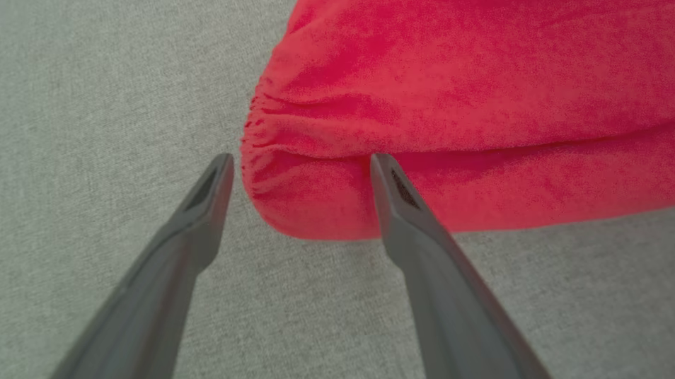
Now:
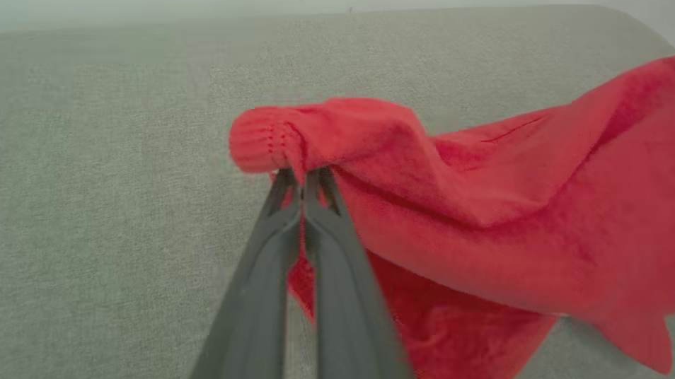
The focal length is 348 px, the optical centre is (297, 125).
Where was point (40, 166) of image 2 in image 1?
[123, 54]
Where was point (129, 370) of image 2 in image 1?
[311, 271]
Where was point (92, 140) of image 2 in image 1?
[173, 10]
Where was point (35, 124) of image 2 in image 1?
[101, 10]
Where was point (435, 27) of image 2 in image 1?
out of view
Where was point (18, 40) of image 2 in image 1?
out of view
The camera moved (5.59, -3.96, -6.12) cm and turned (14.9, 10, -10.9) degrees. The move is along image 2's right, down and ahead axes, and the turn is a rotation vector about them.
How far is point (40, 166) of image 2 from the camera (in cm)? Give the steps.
Same point in image 1: (123, 54)
Lens distortion: small
Corrected for the turn = (123, 54) rotated by (-14.9, -10, 10.9) degrees = (56, 103)
Disparity in y = 103 - 166 = -63 px
Pixels from centre = 103 - 125 = -22 px
Depth = (focal length · move down - pixels from centre · move ahead) / disparity = (348 · (-3.96) - (-22) · (-6.12)) / (-63) = (-1378.08 - 134.64) / (-63) = -1512.72 / (-63) = 24.0 cm
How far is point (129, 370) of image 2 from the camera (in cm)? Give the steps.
Same point in image 1: (311, 271)
Lens distortion: too large to triangulate
Depth by eye ≈ 17.3 cm
